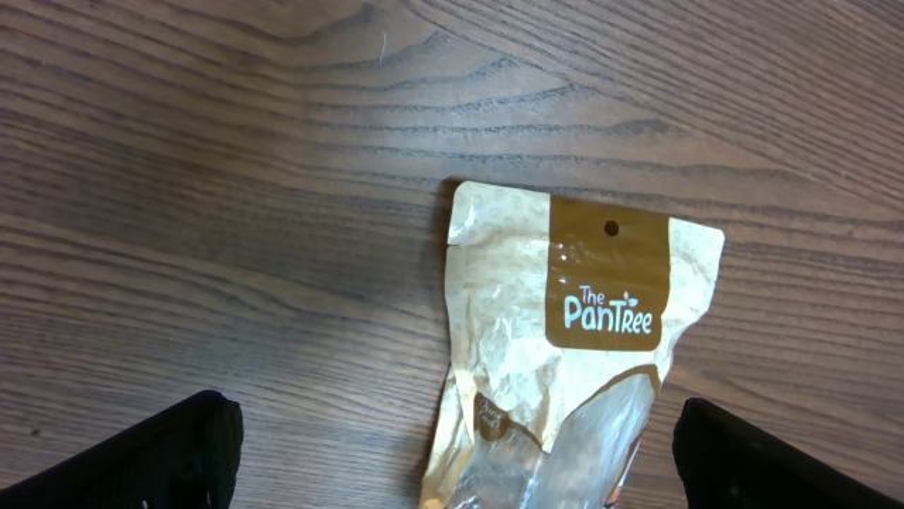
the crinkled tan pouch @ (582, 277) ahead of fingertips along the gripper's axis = 10.6 centimeters
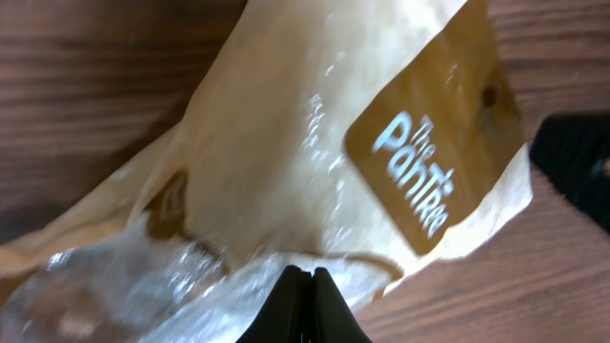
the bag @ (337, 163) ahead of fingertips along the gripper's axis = 3.7 centimeters
